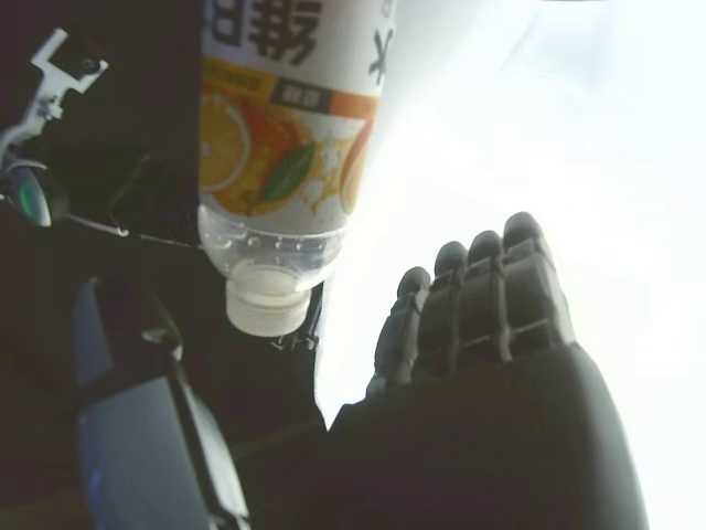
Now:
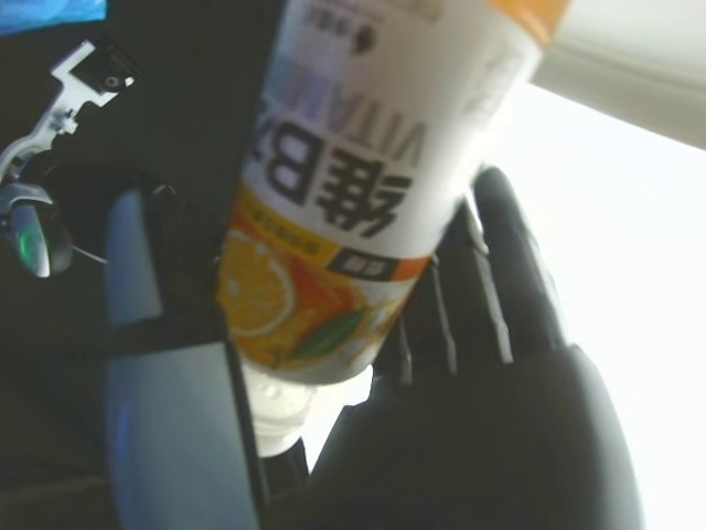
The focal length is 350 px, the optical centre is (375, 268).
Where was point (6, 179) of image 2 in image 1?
[4, 165]
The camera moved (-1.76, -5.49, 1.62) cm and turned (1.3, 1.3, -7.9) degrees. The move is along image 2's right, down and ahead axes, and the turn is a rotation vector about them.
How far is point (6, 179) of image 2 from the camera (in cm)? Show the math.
In image 1: (4, 165)
Lens distortion: too large to triangulate
Depth ≈ 25.7 cm
